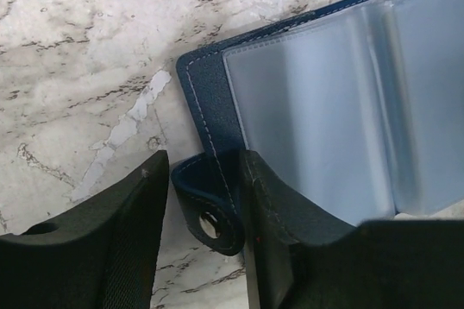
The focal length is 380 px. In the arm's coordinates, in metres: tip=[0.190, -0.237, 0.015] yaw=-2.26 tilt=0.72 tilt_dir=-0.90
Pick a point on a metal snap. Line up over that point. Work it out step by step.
Metal snap: pixel (210, 225)
Going straight down, the gripper lands at: (202, 156)
Gap right in the picture ≈ 0.000 m
Gap up in the picture ≈ -0.022 m
Picture right, in the arm's axes = (cos(yaw), sin(yaw)) = (cos(-2.26), sin(-2.26)) = (-0.636, -0.772)
Picture up, in the arm's axes = (-sin(yaw), cos(yaw)) = (0.772, -0.636)
Move = gap right × picture right + gap up × picture up = 0.000 × (-0.636, -0.772) + (-0.022) × (0.772, -0.636) = (-0.017, 0.014) m
Target = tip + move = (0.190, -0.237) + (-0.017, 0.014) = (0.173, -0.223) m
Distance to move = √((-0.017)² + 0.014²) = 0.022 m
Lined up before moving (within 0.02 m)? 0.022 ≥ 0.02, so no
